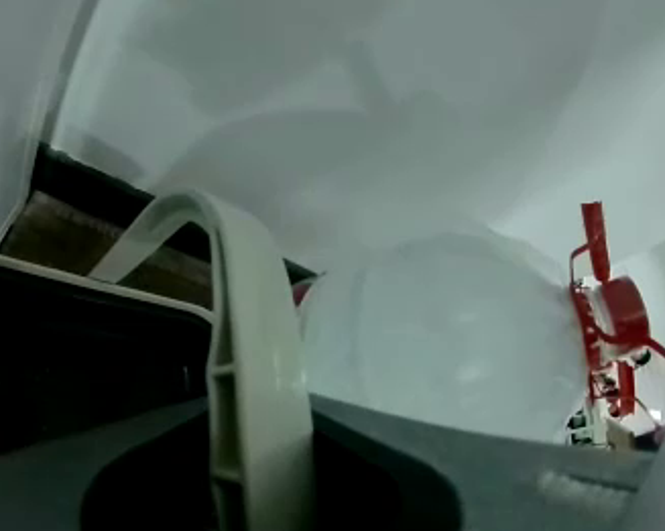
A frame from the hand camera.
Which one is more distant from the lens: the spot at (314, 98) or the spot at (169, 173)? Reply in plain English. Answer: For the spot at (314, 98) versus the spot at (169, 173), the deeper object is the spot at (169, 173).
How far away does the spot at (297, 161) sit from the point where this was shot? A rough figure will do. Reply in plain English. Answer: The camera is separated from the spot at (297, 161) by 311 mm.
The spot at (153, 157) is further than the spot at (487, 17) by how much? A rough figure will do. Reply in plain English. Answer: The distance from the camera to the spot at (153, 157) minus the distance to the spot at (487, 17) comes out to 76 mm.
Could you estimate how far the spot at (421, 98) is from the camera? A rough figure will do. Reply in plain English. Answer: The spot at (421, 98) appears at a camera distance of 260 mm.
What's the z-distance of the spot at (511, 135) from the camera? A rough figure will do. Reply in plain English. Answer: Measured from the camera, the spot at (511, 135) is 310 mm away.
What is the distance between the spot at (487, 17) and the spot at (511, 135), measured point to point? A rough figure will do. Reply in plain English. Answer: The distance of the spot at (487, 17) from the spot at (511, 135) is about 144 mm.
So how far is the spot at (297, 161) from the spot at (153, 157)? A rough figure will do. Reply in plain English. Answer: The spot at (297, 161) and the spot at (153, 157) are 155 mm apart.
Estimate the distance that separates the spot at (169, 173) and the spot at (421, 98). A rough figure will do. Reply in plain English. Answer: Between the spot at (169, 173) and the spot at (421, 98), the distance is 270 mm.
